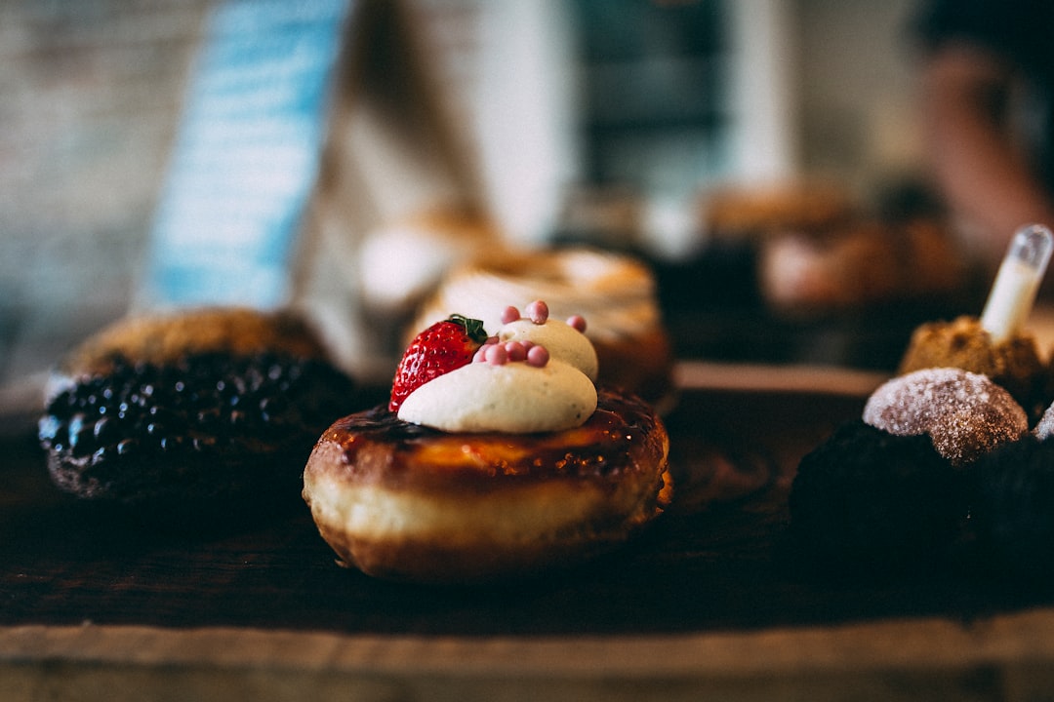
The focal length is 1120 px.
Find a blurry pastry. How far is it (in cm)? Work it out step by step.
Location: (856, 265)
Opposite edges: (759, 272), (959, 256)
Apparent size = √((959 - 759)² + (272 - 256)²) = 201 px
Actual size ≈ 10.5 cm
Distance = focal length × actual size / apparent size = 1120 × 10.5 / 201 = 58.5 cm
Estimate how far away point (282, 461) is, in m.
0.337
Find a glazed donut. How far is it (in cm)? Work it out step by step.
Location: (487, 493)
Opposite edges: (310, 506), (668, 478)
Apparent size = √((668 - 310)² + (506 - 478)²) = 359 px
Actual size ≈ 8.9 cm
Distance = focal length × actual size / apparent size = 1120 × 8.9 / 359 = 27.8 cm
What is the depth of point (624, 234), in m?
0.766
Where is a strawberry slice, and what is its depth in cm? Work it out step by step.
Location: (435, 355)
Opposite edges: (387, 401), (479, 320)
Apparent size = √((479 - 387)² + (401 - 320)²) = 123 px
Actual size ≈ 3.4 cm
Distance = focal length × actual size / apparent size = 1120 × 3.4 / 123 = 31.0 cm
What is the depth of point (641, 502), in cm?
29.5
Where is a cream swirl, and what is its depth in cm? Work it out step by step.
Location: (514, 386)
Opposite edges: (400, 418), (596, 363)
Apparent size = √((596 - 400)² + (418 - 363)²) = 204 px
Actual size ≈ 5.3 cm
Distance = focal length × actual size / apparent size = 1120 × 5.3 / 204 = 29.1 cm
